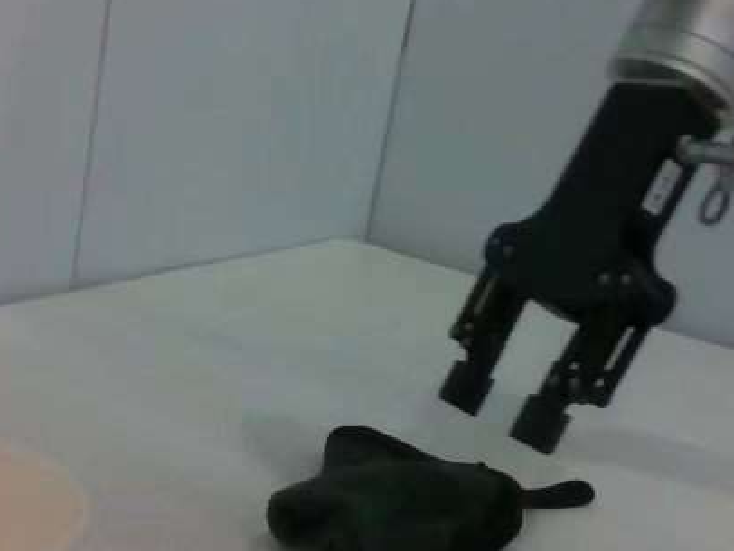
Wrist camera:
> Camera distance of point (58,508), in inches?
11.6 inches
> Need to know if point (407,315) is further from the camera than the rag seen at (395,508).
Yep
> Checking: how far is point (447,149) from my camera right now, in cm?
100.4 centimetres
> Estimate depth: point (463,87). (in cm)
98.8 centimetres
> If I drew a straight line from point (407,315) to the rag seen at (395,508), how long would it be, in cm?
37.3 centimetres
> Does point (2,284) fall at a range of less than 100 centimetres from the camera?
Yep
